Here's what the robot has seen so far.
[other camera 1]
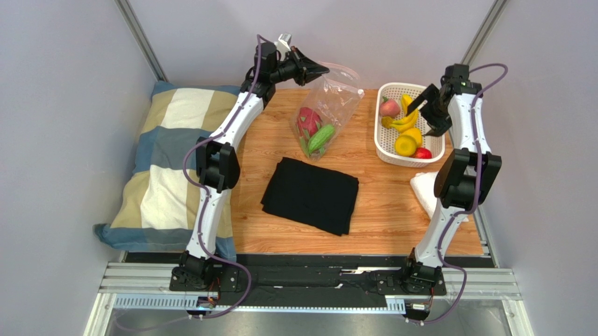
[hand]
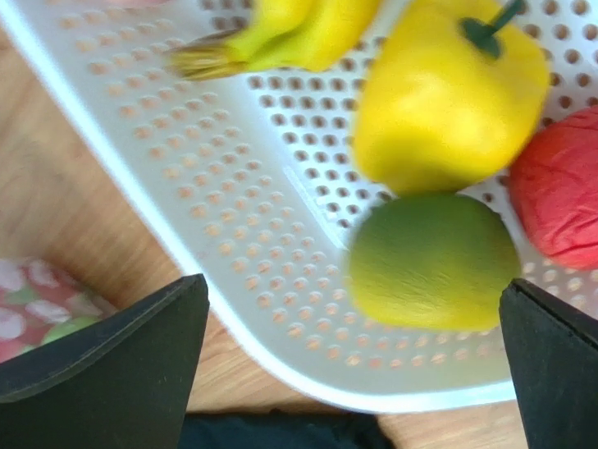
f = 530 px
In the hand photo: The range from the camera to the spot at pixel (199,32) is 29.6 centimetres.
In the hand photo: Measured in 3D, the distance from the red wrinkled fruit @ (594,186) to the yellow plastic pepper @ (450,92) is 6.4 centimetres.
